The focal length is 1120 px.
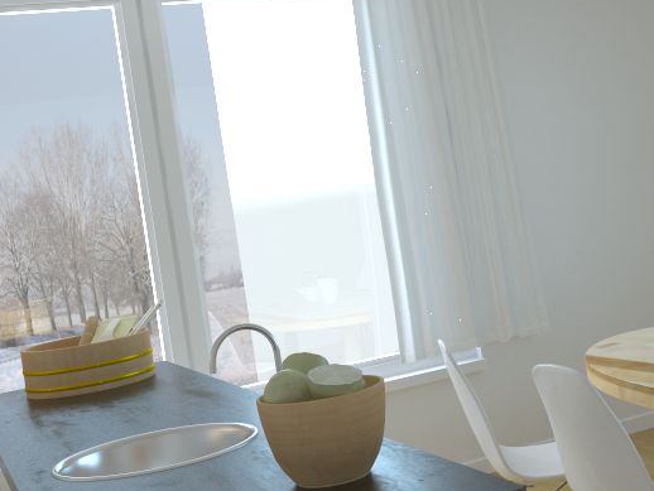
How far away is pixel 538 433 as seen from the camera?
546cm

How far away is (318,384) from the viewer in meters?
1.72

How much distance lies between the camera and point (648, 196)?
5718 millimetres

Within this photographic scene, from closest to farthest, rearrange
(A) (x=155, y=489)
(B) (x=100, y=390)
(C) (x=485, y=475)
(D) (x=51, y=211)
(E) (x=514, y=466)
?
(C) (x=485, y=475) < (A) (x=155, y=489) < (B) (x=100, y=390) < (E) (x=514, y=466) < (D) (x=51, y=211)

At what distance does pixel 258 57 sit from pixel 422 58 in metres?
0.76

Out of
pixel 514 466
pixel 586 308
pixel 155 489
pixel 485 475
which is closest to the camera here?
pixel 485 475

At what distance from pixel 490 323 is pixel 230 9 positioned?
190cm

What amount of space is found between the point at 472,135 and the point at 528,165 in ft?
1.23

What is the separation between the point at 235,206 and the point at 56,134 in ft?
2.71

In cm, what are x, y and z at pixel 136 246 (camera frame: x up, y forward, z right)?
(0, 492, -81)

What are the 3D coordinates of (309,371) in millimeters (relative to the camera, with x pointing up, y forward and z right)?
(-195, 1761, -25)

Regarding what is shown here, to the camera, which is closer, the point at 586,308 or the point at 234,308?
the point at 234,308

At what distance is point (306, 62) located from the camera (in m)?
5.19

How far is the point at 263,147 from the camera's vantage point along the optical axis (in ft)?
16.8

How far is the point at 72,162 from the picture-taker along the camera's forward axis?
15.9 feet

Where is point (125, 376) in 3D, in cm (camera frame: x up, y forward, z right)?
(-38, 336, -58)

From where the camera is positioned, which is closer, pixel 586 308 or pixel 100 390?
pixel 100 390

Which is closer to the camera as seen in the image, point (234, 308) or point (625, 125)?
point (234, 308)

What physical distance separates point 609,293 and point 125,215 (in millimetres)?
2437

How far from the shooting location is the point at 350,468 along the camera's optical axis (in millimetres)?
1741

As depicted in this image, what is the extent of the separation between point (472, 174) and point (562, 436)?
2558 millimetres

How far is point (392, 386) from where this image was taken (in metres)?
5.15

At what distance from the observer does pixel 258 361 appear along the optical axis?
5.09 meters
